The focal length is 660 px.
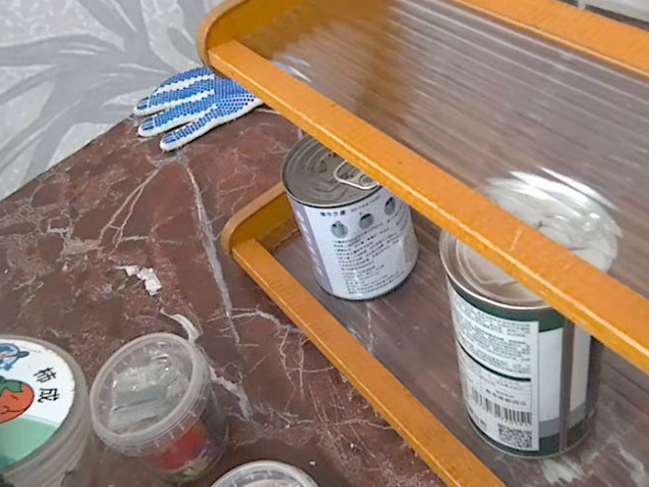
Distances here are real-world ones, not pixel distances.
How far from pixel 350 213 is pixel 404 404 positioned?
109mm

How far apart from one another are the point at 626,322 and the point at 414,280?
0.24m

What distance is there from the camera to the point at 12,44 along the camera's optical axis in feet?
2.25

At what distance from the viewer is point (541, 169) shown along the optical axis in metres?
0.28

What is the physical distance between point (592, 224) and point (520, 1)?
155mm

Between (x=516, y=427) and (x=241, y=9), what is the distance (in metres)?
0.28

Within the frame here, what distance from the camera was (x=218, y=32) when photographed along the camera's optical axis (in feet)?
1.35

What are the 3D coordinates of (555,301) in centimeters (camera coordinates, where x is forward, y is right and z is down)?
(23.6, 8.5, 2.0)

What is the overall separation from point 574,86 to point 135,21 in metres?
0.56

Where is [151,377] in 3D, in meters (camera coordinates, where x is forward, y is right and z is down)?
(0.390, -0.100, 0.074)

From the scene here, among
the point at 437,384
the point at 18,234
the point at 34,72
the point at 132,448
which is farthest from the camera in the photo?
the point at 34,72

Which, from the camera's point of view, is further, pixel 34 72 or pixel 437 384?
pixel 34 72

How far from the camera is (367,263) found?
42.2 centimetres

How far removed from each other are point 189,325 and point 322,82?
0.21 meters

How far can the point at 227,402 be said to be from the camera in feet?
1.44

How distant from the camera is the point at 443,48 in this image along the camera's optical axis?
362 millimetres

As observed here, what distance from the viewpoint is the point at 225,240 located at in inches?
19.46

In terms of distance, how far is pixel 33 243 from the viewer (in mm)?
608

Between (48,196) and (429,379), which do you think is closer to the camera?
(429,379)

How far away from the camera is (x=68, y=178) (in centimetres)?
66.2

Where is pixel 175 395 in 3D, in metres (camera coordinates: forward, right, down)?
(0.375, -0.084, 0.081)

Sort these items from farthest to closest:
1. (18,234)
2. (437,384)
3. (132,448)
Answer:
(18,234)
(437,384)
(132,448)

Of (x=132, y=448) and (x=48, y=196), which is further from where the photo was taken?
(x=48, y=196)
